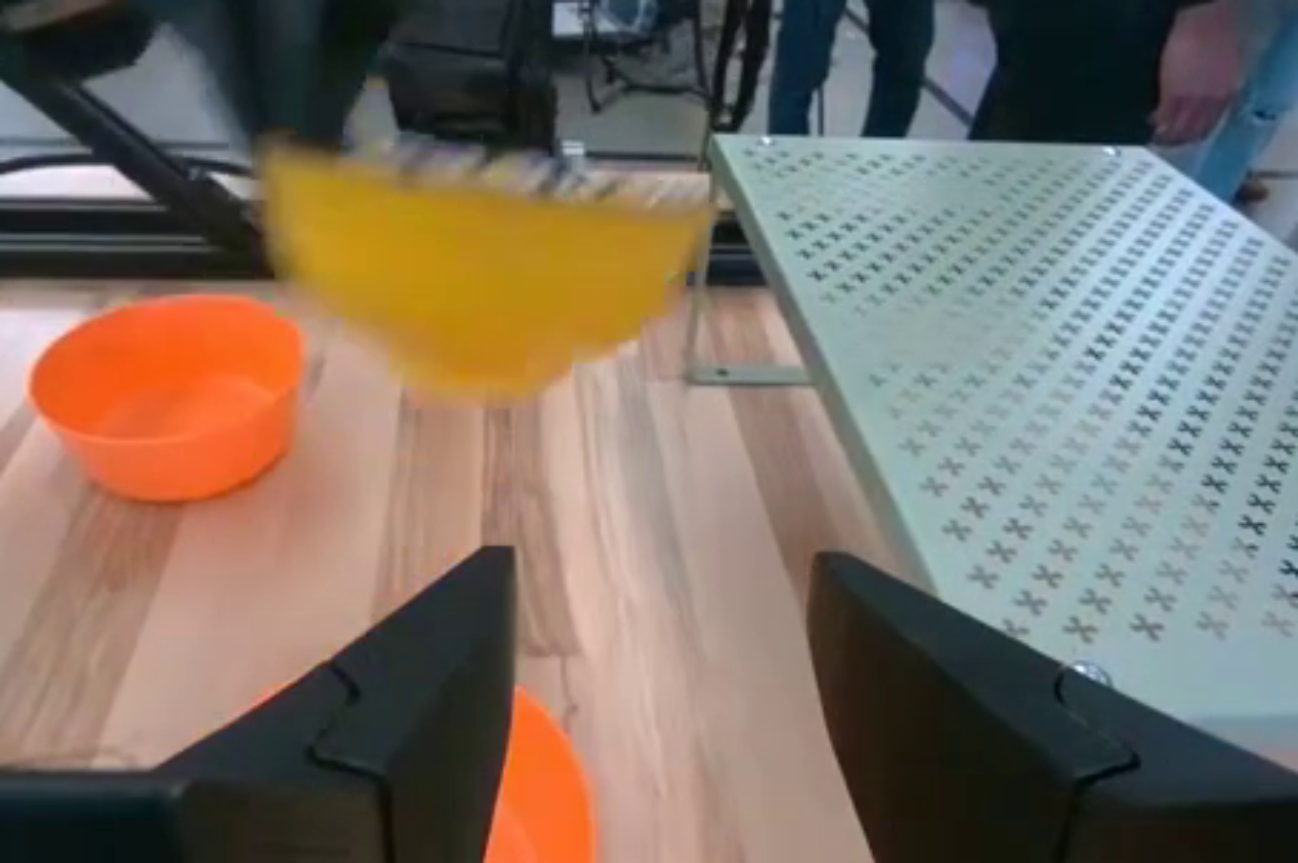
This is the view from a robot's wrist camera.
Query: If I add a logo on one half, which half keeps it off the top orange bowl at (167, 375), left or right?
[a] right
[b] left
Result: [a] right
Query: If each half of the frame held a separate inventory, which half's inventory, right or left, would contain the top orange bowl at (167, 375)?
[a] right
[b] left
Result: [b] left
